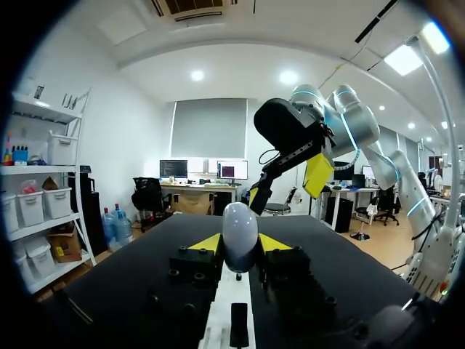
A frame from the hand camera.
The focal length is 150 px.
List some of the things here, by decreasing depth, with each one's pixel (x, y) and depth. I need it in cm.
grey window blind: [208, 128]; 295.2 cm
computer monitor: [227, 169]; 280.9 cm
computer monitor: [368, 171]; 271.1 cm
computer monitor: [177, 169]; 269.6 cm
computer monitor: [346, 174]; 239.1 cm
black computer tower: [345, 209]; 191.4 cm
black office chair: [276, 209]; 162.5 cm
large water bottle: [123, 225]; 133.4 cm

